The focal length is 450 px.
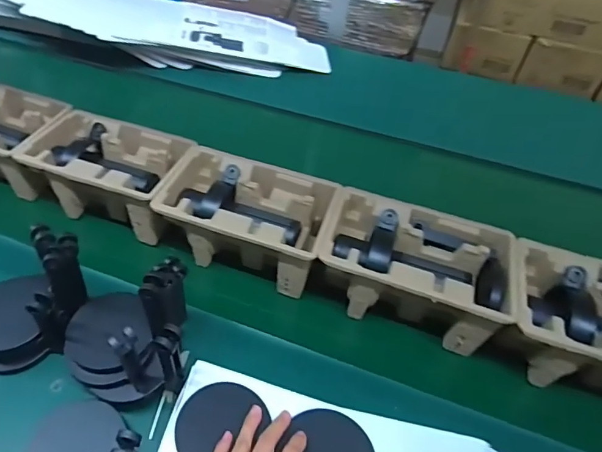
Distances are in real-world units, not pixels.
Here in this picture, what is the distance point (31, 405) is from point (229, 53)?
82.7 cm

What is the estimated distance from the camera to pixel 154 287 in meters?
0.428

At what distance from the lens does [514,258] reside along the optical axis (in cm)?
58.5

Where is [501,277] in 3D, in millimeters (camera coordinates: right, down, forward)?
(234, 60, 570)

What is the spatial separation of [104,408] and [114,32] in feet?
2.689

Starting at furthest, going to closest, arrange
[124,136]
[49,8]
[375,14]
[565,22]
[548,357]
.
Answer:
[375,14], [565,22], [49,8], [124,136], [548,357]

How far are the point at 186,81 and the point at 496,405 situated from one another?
878mm

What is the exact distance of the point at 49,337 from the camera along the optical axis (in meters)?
0.509

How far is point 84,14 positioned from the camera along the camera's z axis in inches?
39.47

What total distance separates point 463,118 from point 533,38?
36.8 centimetres

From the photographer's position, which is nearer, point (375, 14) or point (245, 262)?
point (245, 262)

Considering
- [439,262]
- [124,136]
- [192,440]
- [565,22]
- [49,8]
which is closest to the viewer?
[192,440]

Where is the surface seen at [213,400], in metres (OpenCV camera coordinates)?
(-0.091, 0.179, 0.457)

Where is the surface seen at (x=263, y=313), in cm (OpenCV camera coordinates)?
(-5.9, 12.9, 67.1)

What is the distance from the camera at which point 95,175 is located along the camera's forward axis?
1.926ft

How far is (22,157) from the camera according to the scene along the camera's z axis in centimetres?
59.9

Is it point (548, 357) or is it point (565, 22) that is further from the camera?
point (565, 22)

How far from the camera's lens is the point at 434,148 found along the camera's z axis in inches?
83.67

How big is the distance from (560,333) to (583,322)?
0.181ft

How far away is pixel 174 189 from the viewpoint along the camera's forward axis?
0.613 m

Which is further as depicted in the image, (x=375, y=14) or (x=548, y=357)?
(x=375, y=14)

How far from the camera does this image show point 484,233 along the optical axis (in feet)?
2.044

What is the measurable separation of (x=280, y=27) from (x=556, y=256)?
91.4cm
